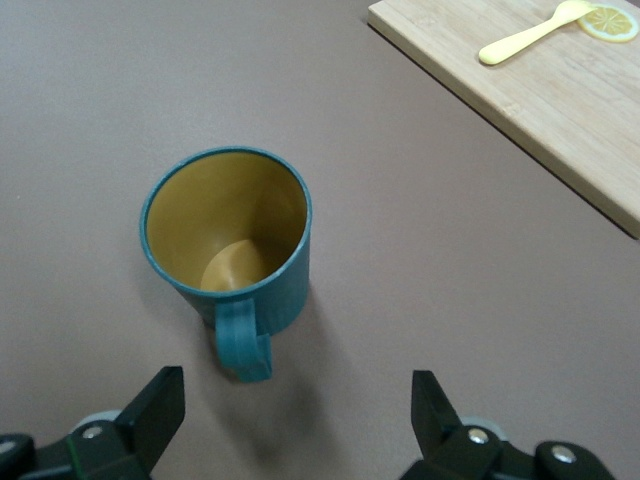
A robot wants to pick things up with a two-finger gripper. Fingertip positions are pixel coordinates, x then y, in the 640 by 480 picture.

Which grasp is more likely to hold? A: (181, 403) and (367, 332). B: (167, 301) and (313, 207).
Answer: B

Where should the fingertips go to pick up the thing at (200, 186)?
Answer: [[153, 281], [321, 226]]

